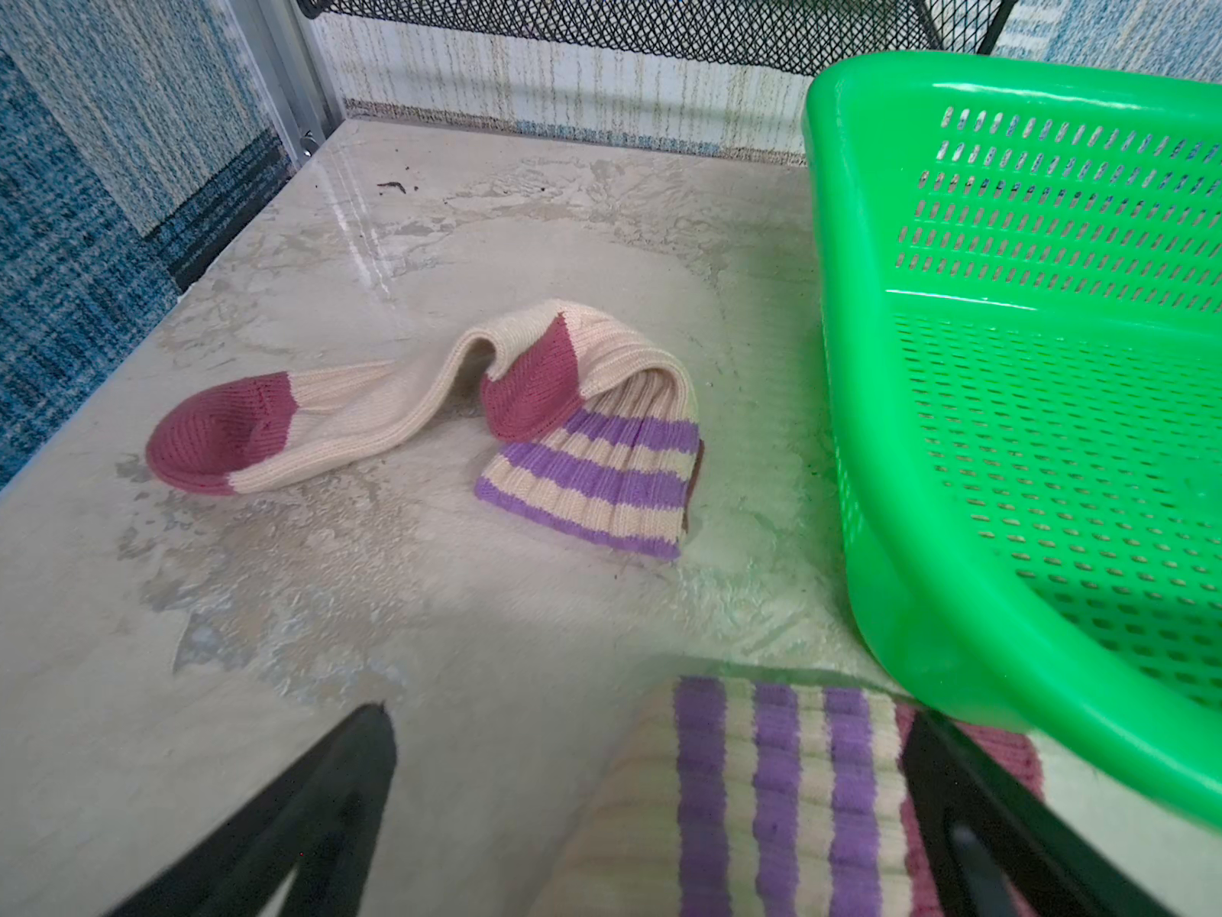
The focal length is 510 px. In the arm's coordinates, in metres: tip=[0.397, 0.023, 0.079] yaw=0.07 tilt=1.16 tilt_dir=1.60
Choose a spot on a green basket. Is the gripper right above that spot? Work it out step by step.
Green basket: at (1123, 269)
Going straight down, the gripper lands at: (653, 775)
Offset right in the picture ≈ 0.232 m
Offset up in the picture ≈ 0.201 m
Picture right, in the arm's axes = (cos(yaw), sin(yaw)) = (cos(0.07), sin(0.07)) = (0.998, 0.070)
Picture up, in the arm's axes = (-sin(yaw), cos(yaw)) = (-0.070, 0.998)
Move = offset right × picture right + offset up × picture up = 0.232 × (0.998, 0.070) + 0.201 × (-0.070, 0.998) = (0.217, 0.217) m
Goal = tip + move = (0.397, 0.023) + (0.217, 0.217) = (0.614, 0.240) m
Distance to move = √(0.217² + 0.217²) = 0.307 m
Lined up (within 0.02 m)? 0.307 ≥ 0.02, so no
